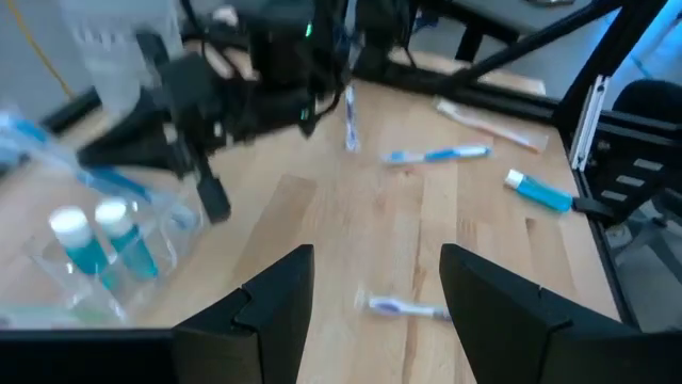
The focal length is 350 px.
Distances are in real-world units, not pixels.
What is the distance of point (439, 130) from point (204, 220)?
15.30 inches

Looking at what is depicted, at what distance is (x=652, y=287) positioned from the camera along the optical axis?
1.388 meters

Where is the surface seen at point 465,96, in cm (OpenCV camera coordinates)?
(22.1, -18.0, 62.7)

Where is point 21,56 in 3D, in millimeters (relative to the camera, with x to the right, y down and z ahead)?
(-1886, -817, 2007)

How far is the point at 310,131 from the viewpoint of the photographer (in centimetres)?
37.9

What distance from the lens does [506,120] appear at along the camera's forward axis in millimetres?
620

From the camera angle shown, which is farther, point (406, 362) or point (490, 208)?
point (490, 208)

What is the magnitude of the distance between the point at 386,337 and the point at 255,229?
7.19 inches

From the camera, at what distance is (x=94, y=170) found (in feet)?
0.955

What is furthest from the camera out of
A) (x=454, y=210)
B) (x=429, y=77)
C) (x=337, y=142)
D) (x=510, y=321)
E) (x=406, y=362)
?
(x=429, y=77)

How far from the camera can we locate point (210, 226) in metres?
0.388

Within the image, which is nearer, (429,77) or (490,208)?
(490,208)

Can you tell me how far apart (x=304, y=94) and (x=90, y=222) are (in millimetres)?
272

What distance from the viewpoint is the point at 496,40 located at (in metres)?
0.842

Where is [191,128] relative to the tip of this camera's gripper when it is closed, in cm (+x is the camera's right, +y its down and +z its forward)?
(-12.8, -7.1, 15.7)

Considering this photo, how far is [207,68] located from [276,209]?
198 millimetres

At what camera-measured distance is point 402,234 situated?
41.5cm

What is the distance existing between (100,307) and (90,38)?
0.862 ft

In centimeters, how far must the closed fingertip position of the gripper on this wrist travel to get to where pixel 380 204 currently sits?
33.6

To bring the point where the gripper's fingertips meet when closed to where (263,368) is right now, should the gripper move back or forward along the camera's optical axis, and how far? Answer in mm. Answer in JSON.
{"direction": "back", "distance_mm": 47}

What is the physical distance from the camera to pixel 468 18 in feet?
2.811

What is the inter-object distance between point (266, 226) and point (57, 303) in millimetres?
203

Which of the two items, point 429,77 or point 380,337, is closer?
point 380,337

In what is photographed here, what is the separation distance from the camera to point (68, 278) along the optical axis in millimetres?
328

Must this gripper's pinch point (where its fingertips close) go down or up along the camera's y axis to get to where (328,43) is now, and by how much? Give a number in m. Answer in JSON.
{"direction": "up", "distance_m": 0.157}

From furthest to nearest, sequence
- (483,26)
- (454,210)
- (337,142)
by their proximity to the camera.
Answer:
(483,26)
(337,142)
(454,210)

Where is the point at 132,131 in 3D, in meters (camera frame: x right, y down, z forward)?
(-0.178, -0.054, 0.289)
